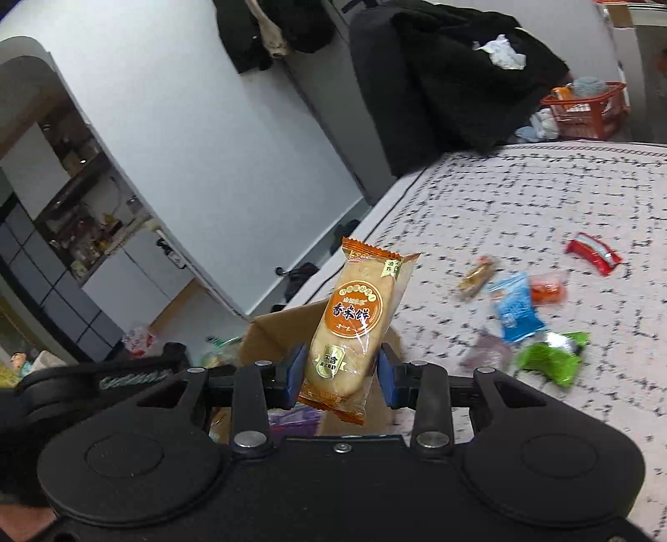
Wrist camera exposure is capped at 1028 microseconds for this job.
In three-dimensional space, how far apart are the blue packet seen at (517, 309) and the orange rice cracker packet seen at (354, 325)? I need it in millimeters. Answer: ~188 mm
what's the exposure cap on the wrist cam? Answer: It's capped at 1028 microseconds.
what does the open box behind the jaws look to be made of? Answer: brown cardboard
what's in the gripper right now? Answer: a wrapped rice cracker pack
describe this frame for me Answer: A black gripper holds up a wrapped snack in front of an open box, beside a patterned tabletop with several small colourful packets, with a kitchen area visible in the tilted background.
